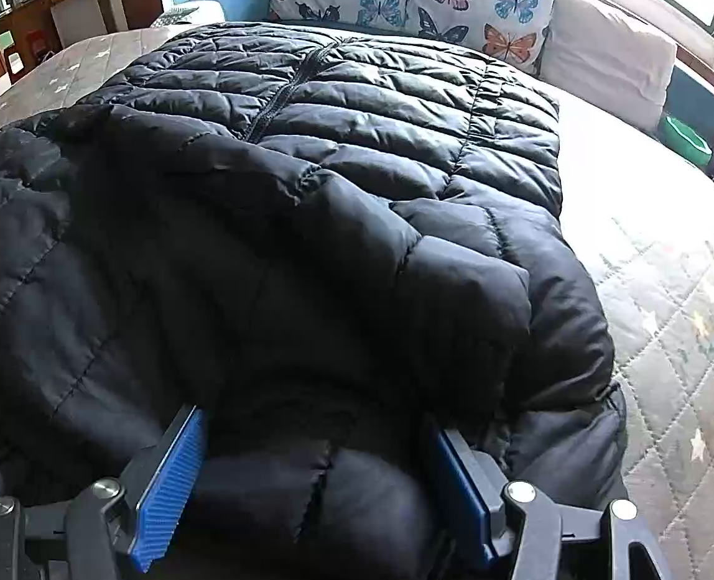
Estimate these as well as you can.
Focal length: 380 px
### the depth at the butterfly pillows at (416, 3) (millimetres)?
Roughly 1037 mm.

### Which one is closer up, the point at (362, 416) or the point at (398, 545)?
The point at (398, 545) is closest.

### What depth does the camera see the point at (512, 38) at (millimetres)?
Roughly 1020 mm.

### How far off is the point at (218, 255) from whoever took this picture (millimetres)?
Maybe 114 mm.

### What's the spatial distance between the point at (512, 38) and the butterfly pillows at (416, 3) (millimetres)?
About 343 mm, straight-line.

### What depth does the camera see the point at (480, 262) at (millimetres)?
Depth: 105 mm.

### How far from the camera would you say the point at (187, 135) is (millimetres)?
The depth is 121 mm.

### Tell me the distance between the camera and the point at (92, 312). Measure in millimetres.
The point at (92, 312) sits about 105 mm away.

